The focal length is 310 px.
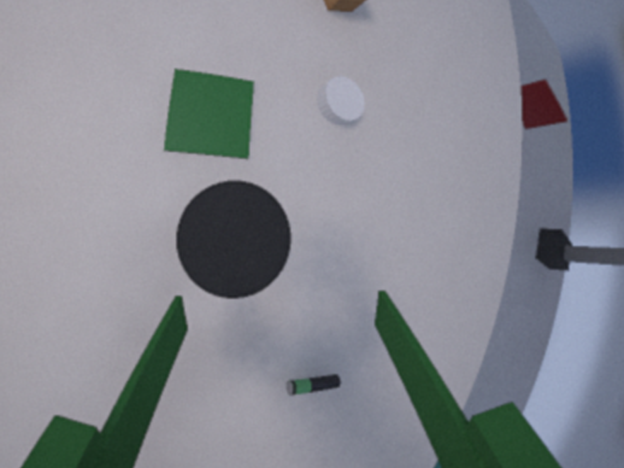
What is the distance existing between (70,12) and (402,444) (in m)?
0.603

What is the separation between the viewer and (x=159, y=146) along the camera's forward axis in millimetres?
196

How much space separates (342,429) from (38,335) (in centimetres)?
30.5

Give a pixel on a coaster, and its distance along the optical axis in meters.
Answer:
[233, 239], 0.224 meters

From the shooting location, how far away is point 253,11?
0.220 m

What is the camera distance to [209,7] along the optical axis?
201 mm

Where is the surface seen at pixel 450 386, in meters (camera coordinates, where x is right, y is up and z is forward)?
(0.207, -0.228, 0.393)

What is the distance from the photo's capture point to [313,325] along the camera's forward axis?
0.879 ft

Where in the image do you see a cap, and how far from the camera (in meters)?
(341, 101), 0.249 meters

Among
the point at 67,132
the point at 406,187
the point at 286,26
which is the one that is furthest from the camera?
the point at 406,187

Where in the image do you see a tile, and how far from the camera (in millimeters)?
(209, 115), 208 millimeters

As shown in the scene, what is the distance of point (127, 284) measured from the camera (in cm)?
19.1

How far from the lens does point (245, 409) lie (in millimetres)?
241

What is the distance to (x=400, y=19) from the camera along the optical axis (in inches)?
12.11

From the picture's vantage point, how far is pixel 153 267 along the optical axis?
20.0 centimetres

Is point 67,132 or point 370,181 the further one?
point 370,181

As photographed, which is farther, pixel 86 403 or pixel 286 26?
pixel 286 26

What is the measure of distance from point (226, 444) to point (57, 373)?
0.159 m

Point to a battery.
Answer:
(313, 385)

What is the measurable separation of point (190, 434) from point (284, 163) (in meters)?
0.249

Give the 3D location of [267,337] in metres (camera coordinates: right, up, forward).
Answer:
(-0.035, -0.086, 0.247)
